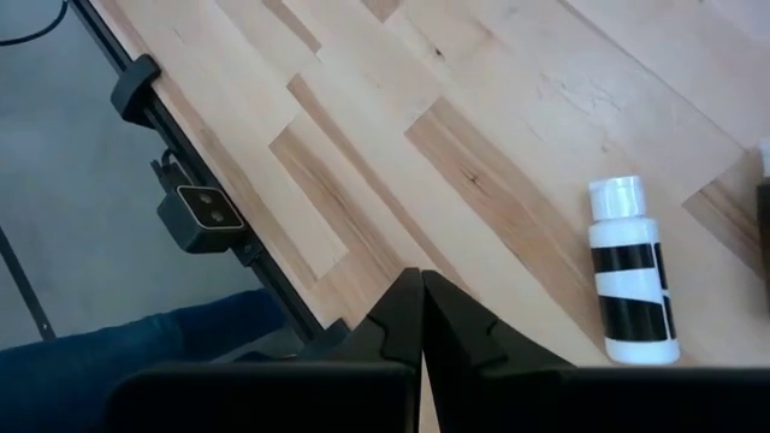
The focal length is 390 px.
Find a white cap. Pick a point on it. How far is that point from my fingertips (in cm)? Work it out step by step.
Where the fingertips would meet: at (424, 284), depth ≈ 10.9 cm
White cap: at (616, 191), depth ≈ 20.9 cm
Forward = object depth − fingertip depth = 20.9 − 10.9 = 10.0 cm
Right of the fingertips ≈ 11.4 cm
Down from the fingertips ≈ -3.3 cm
Straight-line distance = √(forward² + right² + down²) = √(10.0² + 11.4² + (-3.3)²) = 15.5 cm
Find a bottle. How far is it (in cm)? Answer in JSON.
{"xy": [629, 274], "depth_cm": 20.2}
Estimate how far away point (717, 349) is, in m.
0.216
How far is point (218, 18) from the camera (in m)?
0.339
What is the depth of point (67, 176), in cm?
162.2
